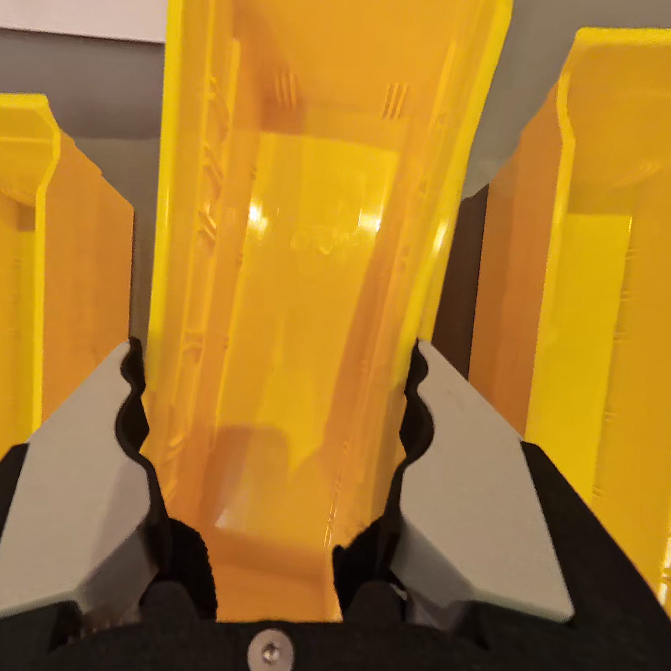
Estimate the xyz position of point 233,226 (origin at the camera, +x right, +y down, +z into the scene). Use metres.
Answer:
(-0.052, -0.053, 0.201)

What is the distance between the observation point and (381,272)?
8.42 inches

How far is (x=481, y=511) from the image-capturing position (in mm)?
73

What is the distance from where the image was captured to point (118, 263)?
0.227 meters

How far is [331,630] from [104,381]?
0.082 metres

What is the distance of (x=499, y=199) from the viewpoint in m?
0.238

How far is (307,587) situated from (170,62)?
24.8cm

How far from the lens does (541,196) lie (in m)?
0.176

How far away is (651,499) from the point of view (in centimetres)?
22.3

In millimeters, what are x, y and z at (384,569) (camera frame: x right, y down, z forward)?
(9, 45, 75)

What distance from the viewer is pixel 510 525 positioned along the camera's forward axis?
0.235 feet

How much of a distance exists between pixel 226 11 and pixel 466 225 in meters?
0.165

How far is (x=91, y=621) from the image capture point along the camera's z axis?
5.3 cm

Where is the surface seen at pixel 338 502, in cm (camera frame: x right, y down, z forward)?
(0.0, 9.2, 21.2)

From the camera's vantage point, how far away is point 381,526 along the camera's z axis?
0.081 m

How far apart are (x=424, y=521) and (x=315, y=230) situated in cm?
18.2
